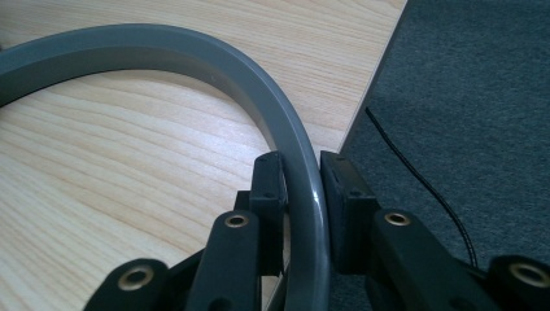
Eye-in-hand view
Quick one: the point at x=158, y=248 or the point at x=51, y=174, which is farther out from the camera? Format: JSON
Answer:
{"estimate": "point at x=51, y=174"}
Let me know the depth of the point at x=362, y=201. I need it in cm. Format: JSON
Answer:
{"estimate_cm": 7.2}
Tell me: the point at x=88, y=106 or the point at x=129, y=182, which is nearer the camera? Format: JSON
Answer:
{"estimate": "point at x=129, y=182"}
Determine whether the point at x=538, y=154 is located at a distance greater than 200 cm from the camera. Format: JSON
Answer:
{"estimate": false}
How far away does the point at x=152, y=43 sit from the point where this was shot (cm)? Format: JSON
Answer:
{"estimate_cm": 16.3}
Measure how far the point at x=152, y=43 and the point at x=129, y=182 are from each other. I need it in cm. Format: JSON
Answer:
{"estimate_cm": 8.4}
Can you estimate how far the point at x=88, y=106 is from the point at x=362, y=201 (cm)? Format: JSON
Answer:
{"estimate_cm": 16.5}
